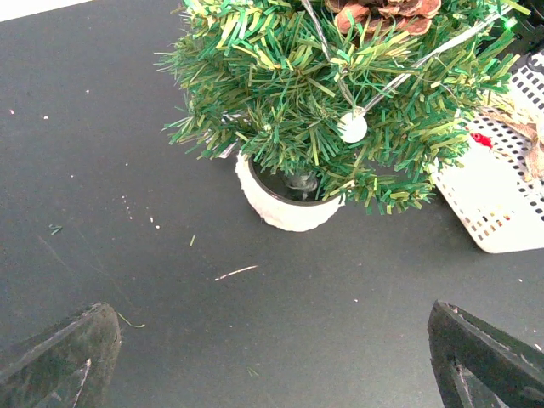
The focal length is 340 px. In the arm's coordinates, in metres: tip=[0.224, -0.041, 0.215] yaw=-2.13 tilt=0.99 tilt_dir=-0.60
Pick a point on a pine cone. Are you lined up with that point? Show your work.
Pine cone: at (412, 14)
Going straight down, the gripper lands at: (258, 375)
Gap right in the picture ≈ 0.050 m
Gap up in the picture ≈ 0.112 m
Picture right, in the arm's axes = (cos(yaw), sin(yaw)) = (cos(-2.13), sin(-2.13)) = (-0.531, -0.848)
Picture up, in the arm's axes = (-sin(yaw), cos(yaw)) = (0.848, -0.531)
Move = gap right × picture right + gap up × picture up = 0.050 × (-0.531, -0.848) + 0.112 × (0.848, -0.531) = (0.068, -0.102) m
Target = tip + move = (0.224, -0.041) + (0.068, -0.102) = (0.292, -0.143) m
Distance to move = √(0.068² + (-0.102)²) = 0.123 m
Lined up (within 0.02 m)? 0.123 ≥ 0.02, so no
